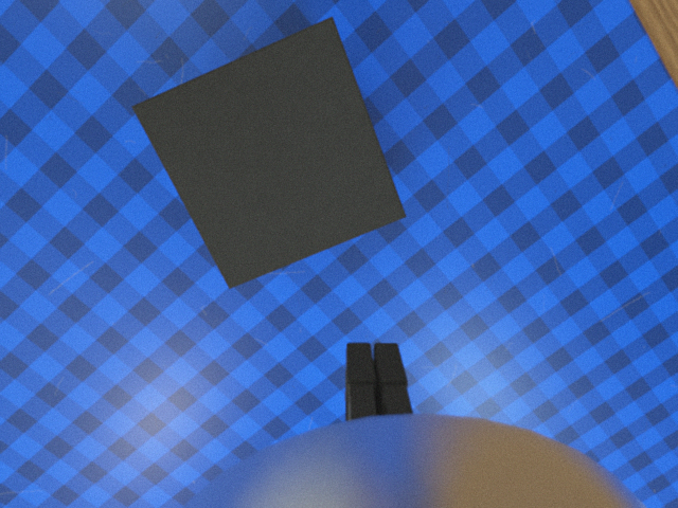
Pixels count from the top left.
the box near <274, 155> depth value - 0.16 meters.
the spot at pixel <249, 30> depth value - 0.21 meters.
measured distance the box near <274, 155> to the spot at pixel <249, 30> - 0.09 meters.
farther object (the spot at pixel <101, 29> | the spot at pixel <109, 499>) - The spot at pixel <109, 499>.
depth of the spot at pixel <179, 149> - 0.16 meters.
